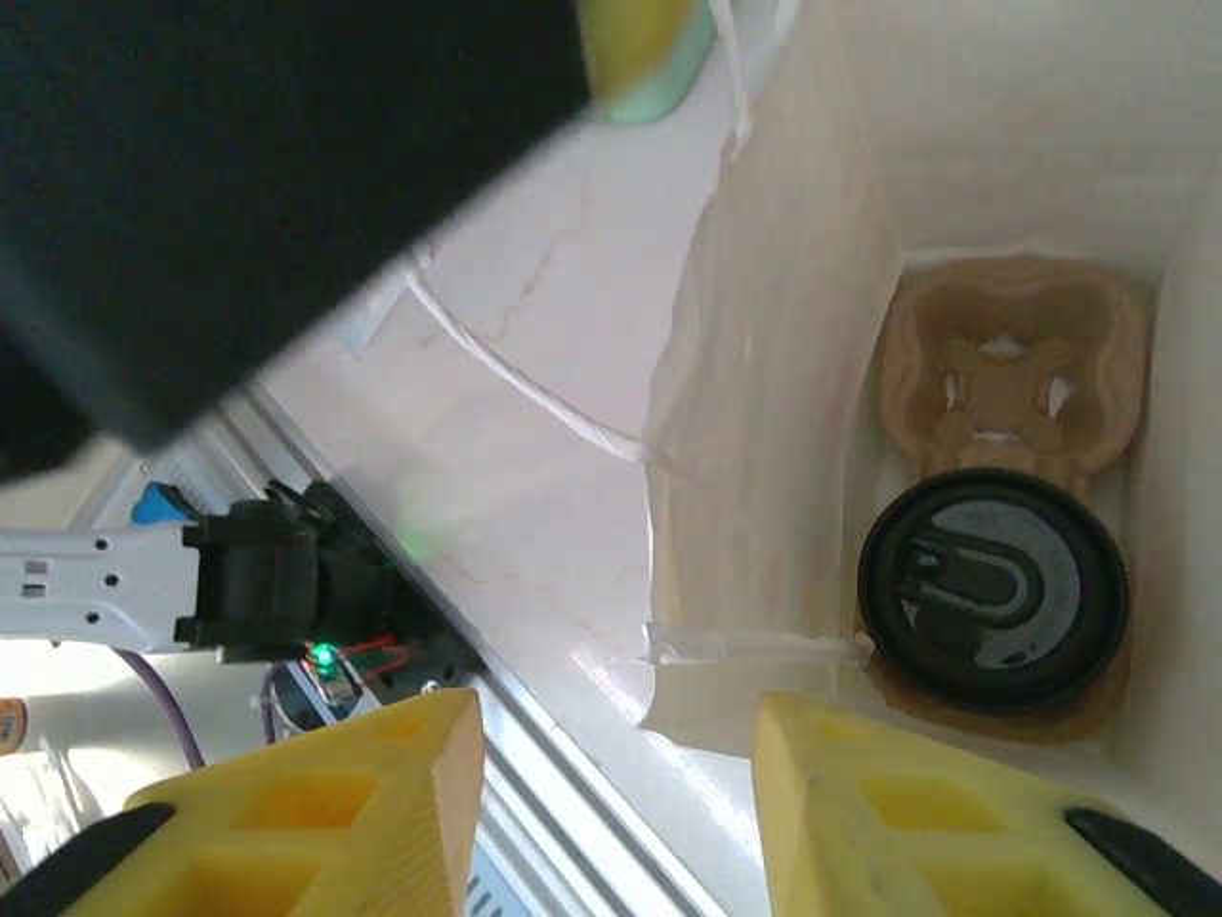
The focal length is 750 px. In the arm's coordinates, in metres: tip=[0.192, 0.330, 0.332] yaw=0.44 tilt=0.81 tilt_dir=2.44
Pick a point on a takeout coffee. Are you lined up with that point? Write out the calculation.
Takeout coffee: pixel (991, 602)
Where the gripper would land if lowered straight down: (871, 673)
Error right in the image ≈ 0.053 m
Error up in the image ≈ 0.027 m
Image right, in the arm's axes = (cos(yaw), sin(yaw)) = (cos(0.44), sin(0.44)) = (0.905, 0.426)
Image up, in the arm's axes = (-sin(yaw), cos(yaw)) = (-0.426, 0.905)
Move = error right × image right + error up × image up = 0.053 × (0.905, 0.426) + 0.027 × (-0.426, 0.905) = (0.036, 0.047) m
Target = tip + move = (0.192, 0.330) + (0.036, 0.047) = (0.228, 0.377) m
Length of the move = √(0.036² + 0.047²) = 0.059 m
Lined up (within 0.02 m)? 0.059 ≥ 0.02, so no
